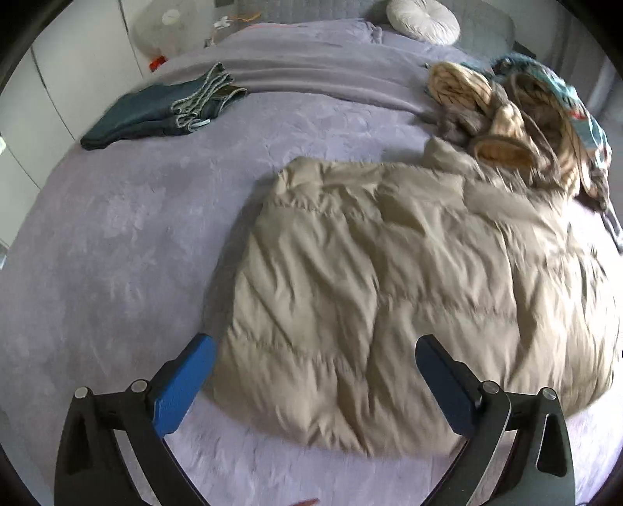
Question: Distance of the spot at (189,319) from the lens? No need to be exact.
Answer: about 8 inches

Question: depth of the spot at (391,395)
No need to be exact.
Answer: about 6 inches

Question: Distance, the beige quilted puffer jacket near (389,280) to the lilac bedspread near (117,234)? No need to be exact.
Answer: about 13 inches

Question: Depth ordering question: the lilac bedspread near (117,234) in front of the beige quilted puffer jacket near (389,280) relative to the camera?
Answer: nope

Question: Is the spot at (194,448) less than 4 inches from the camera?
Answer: nope

